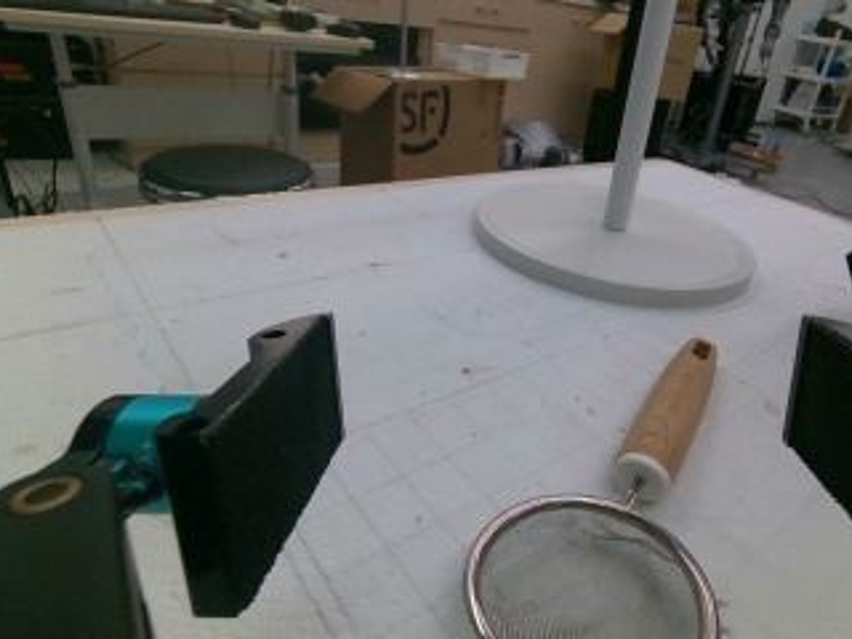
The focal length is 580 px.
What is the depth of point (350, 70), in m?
1.768
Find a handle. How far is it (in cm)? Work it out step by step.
Location: (658, 437)
Opposite edges: (646, 405), (696, 430)
Apparent size = √((696 - 646)² + (430 - 405)²) = 56 px
True size ≈ 2.2 cm
Depth = focal length · true size / apparent size = 580 · 2.2 / 56 = 22.8 cm
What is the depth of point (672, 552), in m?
0.182
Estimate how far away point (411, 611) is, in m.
0.165
